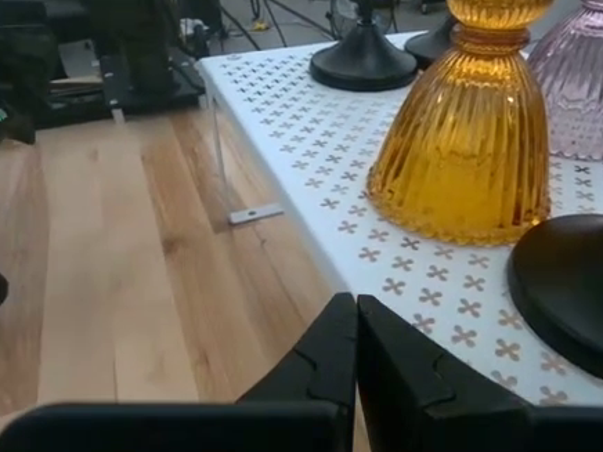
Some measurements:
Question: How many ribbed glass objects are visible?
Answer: Two

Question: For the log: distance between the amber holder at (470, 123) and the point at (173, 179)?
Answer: 360 millimetres.

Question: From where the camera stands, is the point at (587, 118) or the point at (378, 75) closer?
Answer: The point at (587, 118).

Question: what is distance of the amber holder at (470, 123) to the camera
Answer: 145 millimetres.

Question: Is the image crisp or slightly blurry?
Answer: Slightly blurry

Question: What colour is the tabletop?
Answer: White with tan or grey marks

